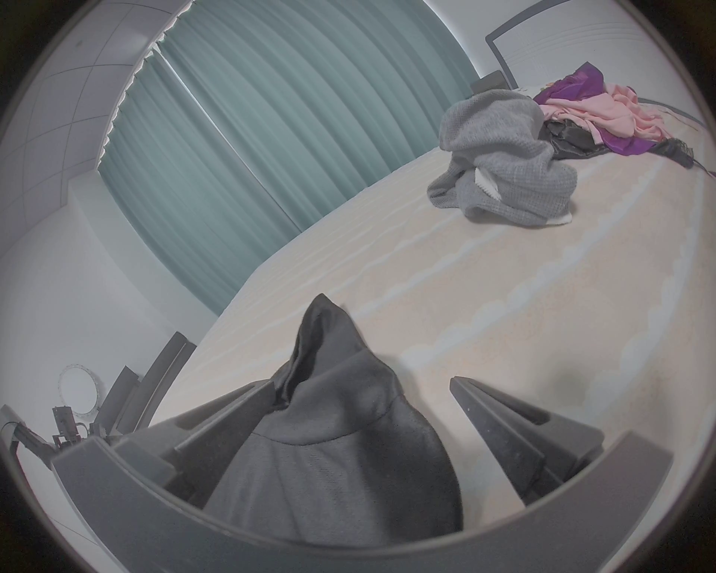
Tell me the distance from the viewpoint to the spot at pixel 477,284. A rough figure will do. Write numbers in words.
one hundred thirty-four millimetres
Tell me the distance from the viewpoint to the spot at pixel 420,140. A rough figure will do. Write numbers in words.
one thousand seventy-three millimetres
Tell me the distance from the viewpoint to the spot at pixel 427,257. A rough figure will do. Write numbers in words.
one hundred ninety-seven millimetres
Tell me the distance from the viewpoint to the spot at pixel 378,136. A rough figure will do. Write numbers in words.
one thousand sixty-two millimetres
Tell me the distance from the viewpoint to the spot at pixel 304,171. A rough figure will do. Write numbers in words.
one thousand one hundred ninety-two millimetres
Tell me the distance from the viewpoint to the spot at pixel 287,221. A rough figure will do. Write numbers in words.
one thousand four hundred twenty-nine millimetres
how far apart the spot at pixel 287,221 and the spot at pixel 304,171
A rough figure will do. Write numbers in words.
four hundred fourteen millimetres
In three-dimensional space, how far apart are the spot at pixel 378,136 and the spot at pixel 427,257? A rough figure will do. Write numbers in words.
one thousand two hundred seventy-seven millimetres
